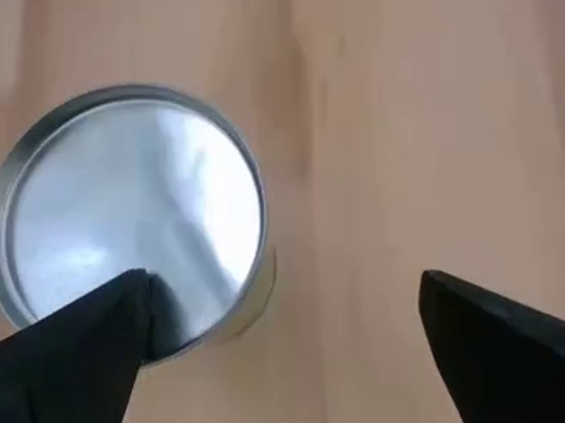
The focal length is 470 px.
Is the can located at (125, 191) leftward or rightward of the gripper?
left
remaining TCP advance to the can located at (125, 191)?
0.5 in
